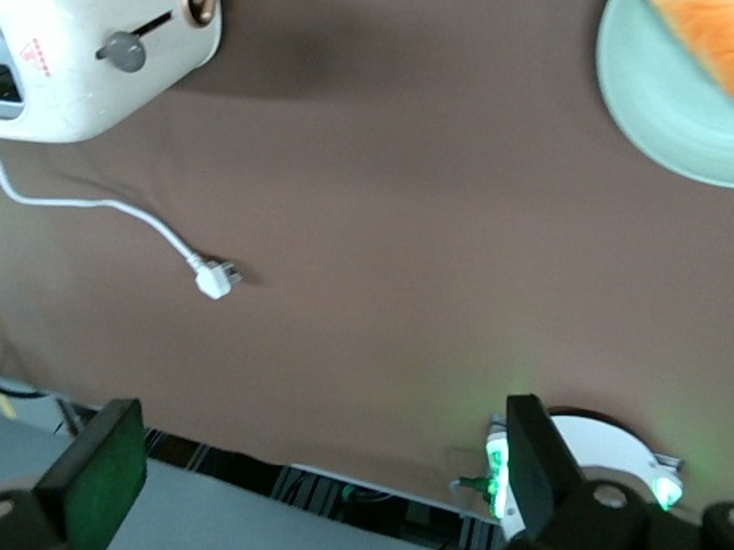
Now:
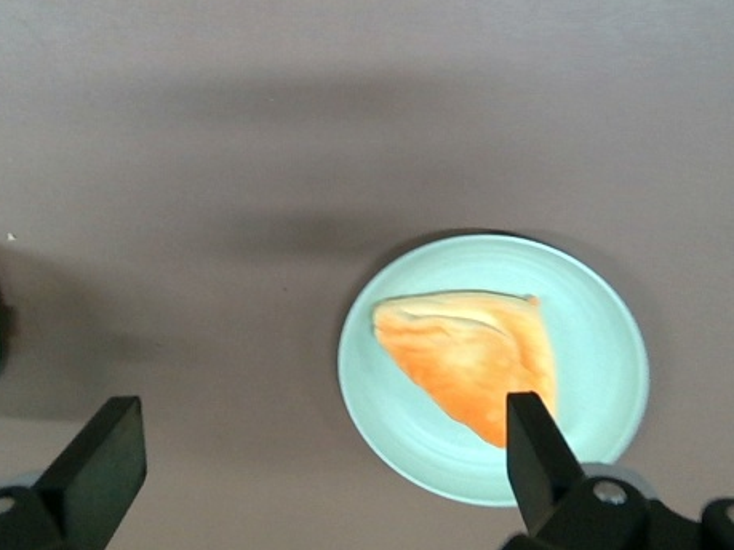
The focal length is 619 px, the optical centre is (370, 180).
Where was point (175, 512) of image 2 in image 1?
[390, 191]
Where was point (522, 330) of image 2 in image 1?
out of view
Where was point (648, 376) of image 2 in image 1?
out of view
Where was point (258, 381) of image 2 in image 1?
[493, 57]
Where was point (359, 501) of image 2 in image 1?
[584, 185]
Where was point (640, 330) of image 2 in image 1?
out of view
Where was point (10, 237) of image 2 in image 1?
out of view
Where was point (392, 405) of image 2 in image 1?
[647, 82]
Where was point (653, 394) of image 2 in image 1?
out of view
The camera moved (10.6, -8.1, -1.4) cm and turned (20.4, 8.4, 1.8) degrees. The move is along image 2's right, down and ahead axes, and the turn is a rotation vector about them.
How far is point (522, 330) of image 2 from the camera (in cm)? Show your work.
Match in image 1: out of view, so can't triangulate
Depth: about 39.2 cm
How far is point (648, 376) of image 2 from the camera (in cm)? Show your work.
Match in image 1: out of view, so can't triangulate
Depth: about 41.3 cm
